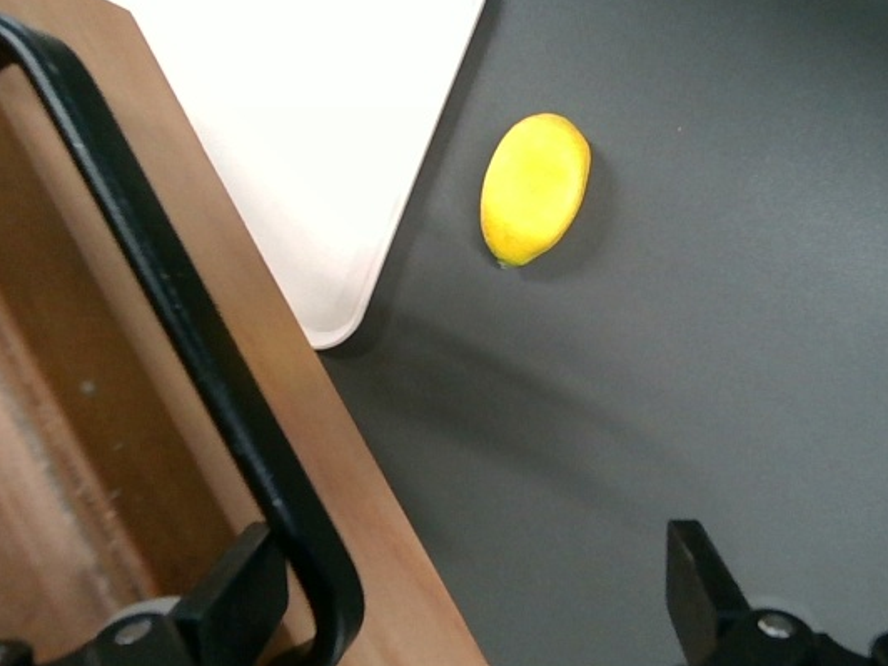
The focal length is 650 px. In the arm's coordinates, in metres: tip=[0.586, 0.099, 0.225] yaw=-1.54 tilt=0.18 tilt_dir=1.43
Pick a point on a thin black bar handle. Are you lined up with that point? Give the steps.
Thin black bar handle: pixel (0, 42)
Where the gripper would land: (570, 358)
Error right in the picture ≈ -0.098 m
Error up in the picture ≈ 0.115 m
Picture right, in the arm's axes = (cos(yaw), sin(yaw)) = (cos(-1.54), sin(-1.54)) = (0.031, -1.000)
Picture up, in the arm's axes = (-sin(yaw), cos(yaw)) = (1.000, 0.031)
Move = error right × picture right + error up × picture up = -0.098 × (0.031, -1.000) + 0.115 × (1.000, 0.031) = (0.112, 0.102) m
Target = tip + move = (0.586, 0.099) + (0.112, 0.102) = (0.698, 0.201) m
Length of the move = √(0.112² + 0.102²) = 0.151 m
Lined up (within 0.02 m)? 0.151 ≥ 0.02, so no
